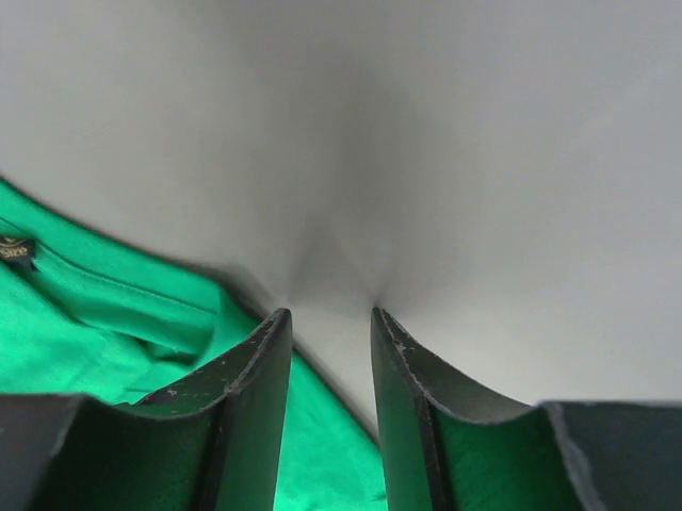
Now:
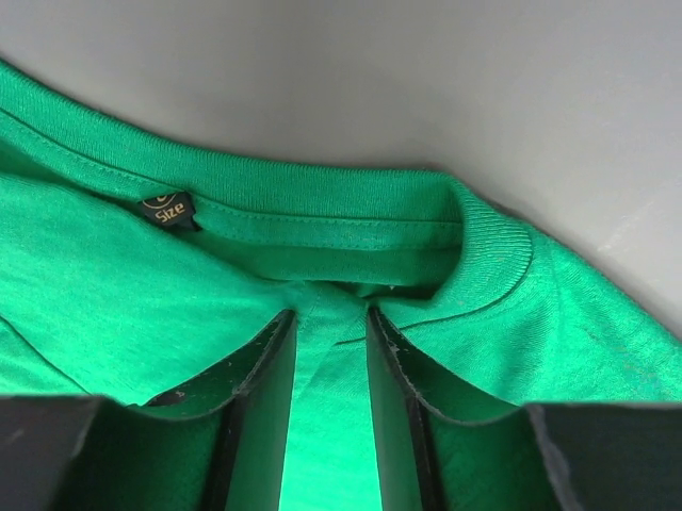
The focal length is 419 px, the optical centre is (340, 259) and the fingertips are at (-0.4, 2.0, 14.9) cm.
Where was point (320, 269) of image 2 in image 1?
[126, 325]
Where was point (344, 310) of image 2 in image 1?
[138, 361]
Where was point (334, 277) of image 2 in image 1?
[135, 334]
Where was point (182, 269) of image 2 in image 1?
[10, 299]
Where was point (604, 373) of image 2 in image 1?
[324, 449]
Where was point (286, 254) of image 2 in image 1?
[101, 307]
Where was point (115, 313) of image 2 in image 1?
out of view
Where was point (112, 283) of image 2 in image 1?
out of view
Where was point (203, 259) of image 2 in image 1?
[30, 294]
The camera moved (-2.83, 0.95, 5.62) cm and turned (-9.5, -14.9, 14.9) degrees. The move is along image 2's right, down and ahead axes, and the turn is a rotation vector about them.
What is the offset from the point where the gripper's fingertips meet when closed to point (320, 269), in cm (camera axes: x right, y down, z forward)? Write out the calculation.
Match in image 1: (126, 325)
Lens distortion: small
Corrected for the turn = (126, 325) rotated by (9.5, 14.9, -14.9) degrees = (264, 287)
Shift in x = 264 - 320 = -56 px
Pixels from centre = 264 - 340 = -76 px
Depth = (focal length · move right - pixels from centre · move ahead) / shift = (419 · (-2.83) - (-76) · 5.62) / (-56) = (-1185.77 - (-427.12)) / (-56) = -758.65 / (-56) = 13.5 cm
Right of the camera = (x - centre x) · depth / focal length = (320 - 340) · 13.5 / 419 = -0.6 cm
Down from the camera = (y - centre y) · depth / focal length = (269 - 259) · 13.5 / 419 = 0.3 cm
Offset = (right, down, depth) - fingertips = (-0.6, 0.3, 13.5) - (-0.4, 2.0, 14.9) = (-0.2, -1.7, -1.4) cm
Would the fingertips close on that exact spot? no
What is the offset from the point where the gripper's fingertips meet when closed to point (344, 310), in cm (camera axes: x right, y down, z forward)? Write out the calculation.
Match in image 1: (138, 361)
Lens distortion: small
Corrected for the turn = (138, 361) rotated by (9.5, 14.9, -14.9) degrees = (283, 315)
Shift in x = 283 - 344 = -61 px
Pixels from centre = 283 - 340 = -57 px
Depth = (focal length · move right - pixels from centre · move ahead) / shift = (419 · (-2.83) - (-57) · 5.62) / (-61) = (-1185.77 - (-320.34)) / (-61) = -865.43 / (-61) = 14.2 cm
Right of the camera = (x - centre x) · depth / focal length = (344 - 340) · 14.2 / 419 = 0.1 cm
Down from the camera = (y - centre y) · depth / focal length = (310 - 259) · 14.2 / 419 = 1.7 cm
Offset = (right, down, depth) - fingertips = (0.1, 1.7, 14.2) - (-0.4, 2.0, 14.9) = (0.5, -0.3, -0.7) cm
Would the fingertips close on that exact spot? yes
